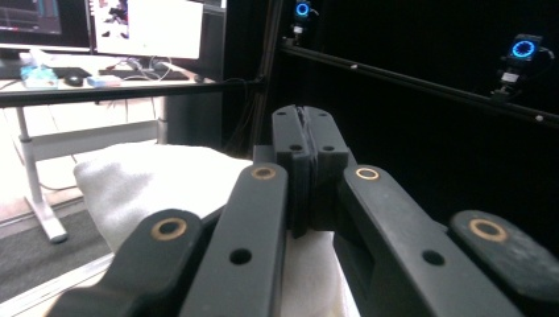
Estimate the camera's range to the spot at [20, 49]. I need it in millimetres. About 1308 mm.
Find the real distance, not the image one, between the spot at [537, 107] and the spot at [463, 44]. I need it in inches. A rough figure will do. About 14 in.
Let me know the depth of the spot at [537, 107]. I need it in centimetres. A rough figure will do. About 107 cm.
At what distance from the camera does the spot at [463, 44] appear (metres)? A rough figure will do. About 1.18 m.
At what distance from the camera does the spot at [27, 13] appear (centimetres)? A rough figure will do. About 128 cm.
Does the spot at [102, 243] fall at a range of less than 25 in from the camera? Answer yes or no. No.
